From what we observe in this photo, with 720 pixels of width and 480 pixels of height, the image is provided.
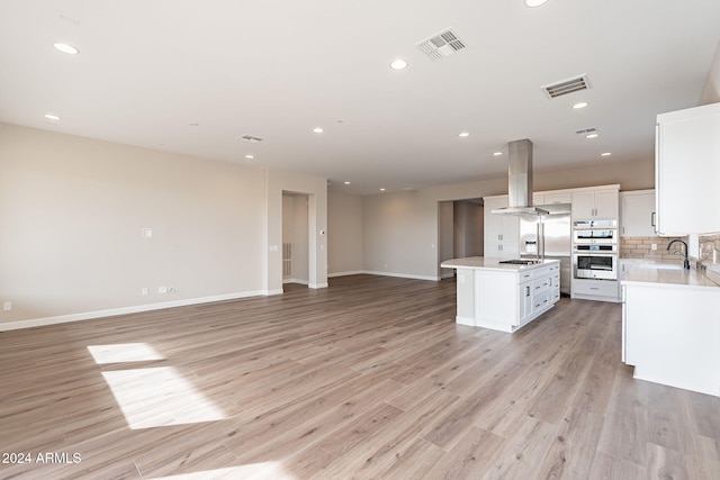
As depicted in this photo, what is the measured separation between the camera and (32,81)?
3287 mm

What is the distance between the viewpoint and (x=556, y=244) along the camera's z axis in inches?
283

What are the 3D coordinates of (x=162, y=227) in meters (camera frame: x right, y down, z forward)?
(-3.73, -0.23, 5.98)

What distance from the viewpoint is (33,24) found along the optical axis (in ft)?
7.92

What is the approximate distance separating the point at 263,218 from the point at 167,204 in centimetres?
201

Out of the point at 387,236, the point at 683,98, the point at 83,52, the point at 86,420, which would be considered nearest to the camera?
the point at 86,420

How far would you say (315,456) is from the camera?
1914mm

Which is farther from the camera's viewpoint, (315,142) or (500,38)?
(315,142)

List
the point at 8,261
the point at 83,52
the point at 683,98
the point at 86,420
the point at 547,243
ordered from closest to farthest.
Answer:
the point at 86,420 → the point at 83,52 → the point at 683,98 → the point at 8,261 → the point at 547,243

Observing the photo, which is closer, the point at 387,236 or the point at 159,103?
the point at 159,103

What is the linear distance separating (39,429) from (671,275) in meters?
5.67

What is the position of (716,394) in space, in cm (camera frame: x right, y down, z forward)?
(293, 127, 260)

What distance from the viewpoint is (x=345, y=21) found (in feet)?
7.82

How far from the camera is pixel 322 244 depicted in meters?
8.52

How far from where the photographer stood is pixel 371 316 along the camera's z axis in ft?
17.7

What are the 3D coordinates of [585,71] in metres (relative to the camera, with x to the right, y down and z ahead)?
(2.20, -1.65, 3.09)

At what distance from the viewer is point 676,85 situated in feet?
11.0

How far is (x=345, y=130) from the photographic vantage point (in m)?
4.76

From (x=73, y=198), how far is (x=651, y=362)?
7775 mm

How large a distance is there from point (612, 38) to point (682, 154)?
47.0 inches

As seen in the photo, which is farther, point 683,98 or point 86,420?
point 683,98

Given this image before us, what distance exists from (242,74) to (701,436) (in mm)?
4635

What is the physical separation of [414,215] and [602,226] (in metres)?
5.21
